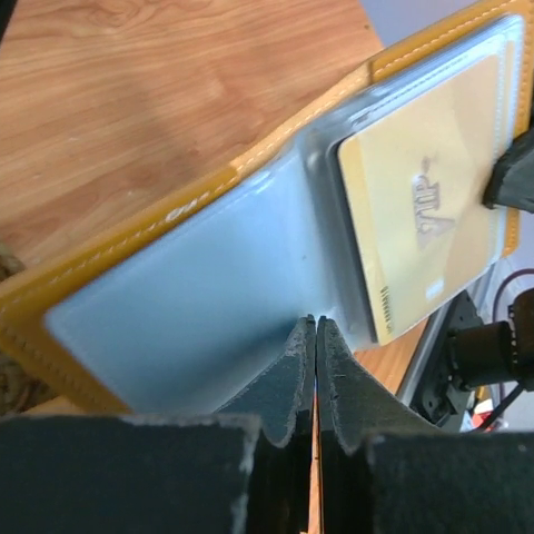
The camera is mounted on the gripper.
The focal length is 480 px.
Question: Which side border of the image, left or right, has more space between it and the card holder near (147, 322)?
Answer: right

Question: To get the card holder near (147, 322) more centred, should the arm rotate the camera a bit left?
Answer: yes

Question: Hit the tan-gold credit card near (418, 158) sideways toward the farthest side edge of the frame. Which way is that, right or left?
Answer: left

